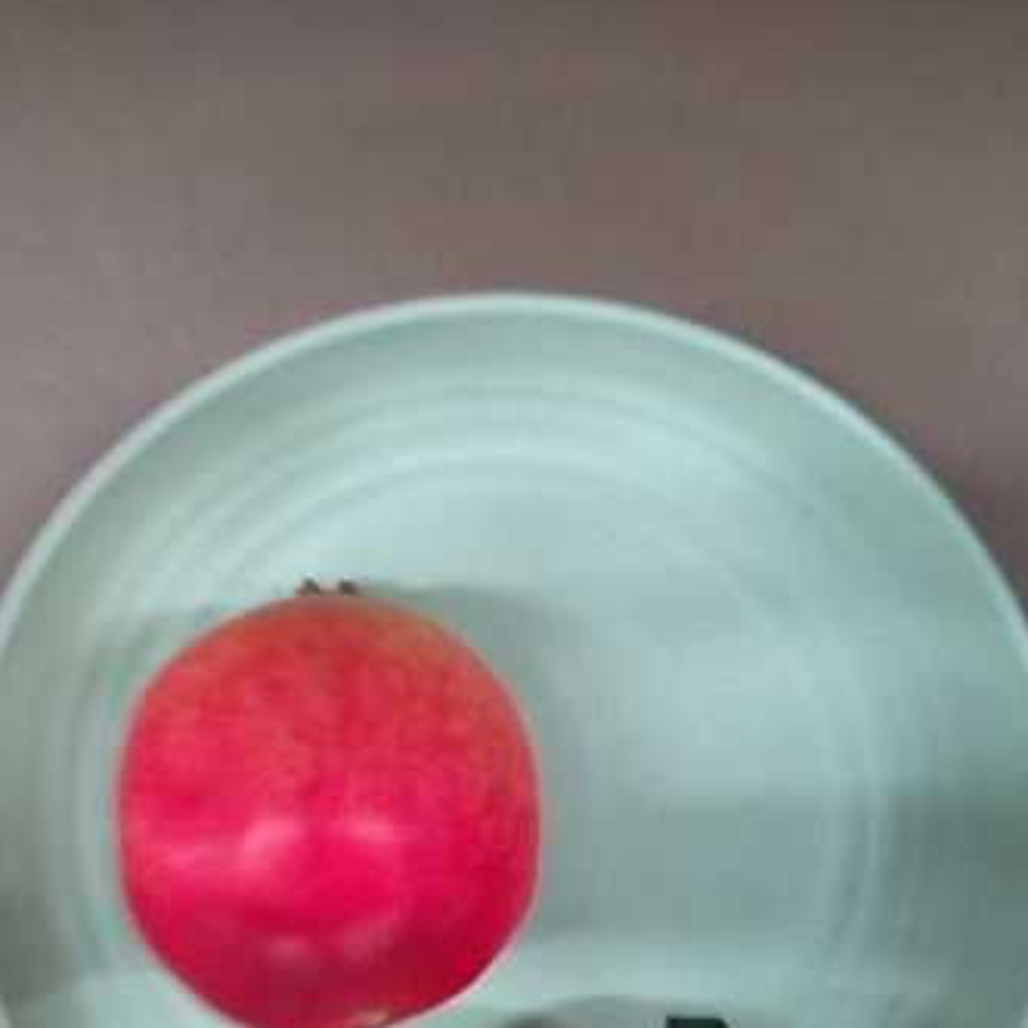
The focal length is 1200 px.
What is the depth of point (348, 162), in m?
0.26
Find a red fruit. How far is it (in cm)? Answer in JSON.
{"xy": [326, 809], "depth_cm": 20.0}
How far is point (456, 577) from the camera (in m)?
0.27
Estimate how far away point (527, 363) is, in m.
0.25
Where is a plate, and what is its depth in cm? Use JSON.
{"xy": [766, 692], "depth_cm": 26.3}
